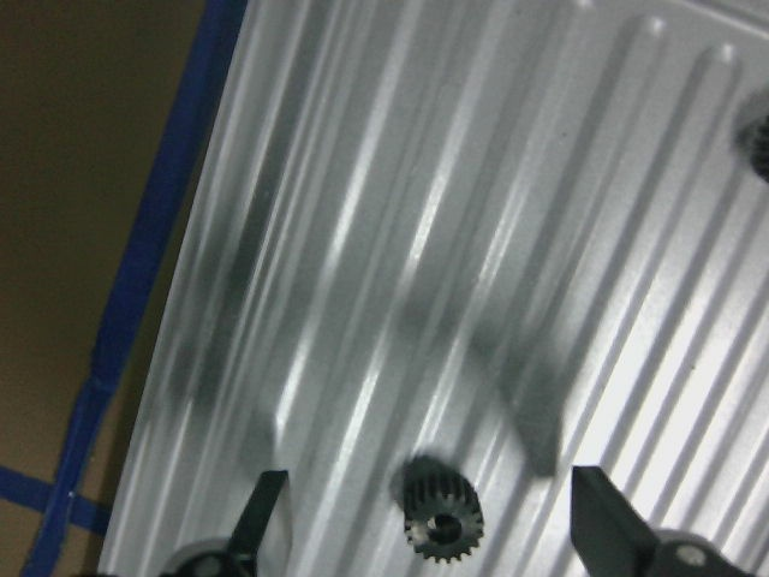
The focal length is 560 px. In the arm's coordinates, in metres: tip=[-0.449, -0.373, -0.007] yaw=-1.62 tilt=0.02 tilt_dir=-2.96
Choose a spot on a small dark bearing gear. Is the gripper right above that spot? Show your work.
Small dark bearing gear: pixel (443, 511)
Going straight down, the gripper lands at: (428, 489)
Error right in the picture ≈ 0.003 m
Error up in the picture ≈ 0.000 m
Picture right, in the arm's axes = (cos(yaw), sin(yaw)) = (cos(-1.62), sin(-1.62)) = (-0.049, -0.999)
Picture up, in the arm's axes = (-sin(yaw), cos(yaw)) = (0.999, -0.049)
Move = error right × picture right + error up × picture up = 0.003 × (-0.049, -0.999) + 0.000 × (0.999, -0.049) = (0.000, -0.003) m
Goal = tip + move = (-0.449, -0.373) + (0.000, -0.003) = (-0.449, -0.376) m
Length of the move = √(0.000² + (-0.003)²) = 0.003 m
Lined up (within 0.02 m)? 0.003 < 0.02, so yes
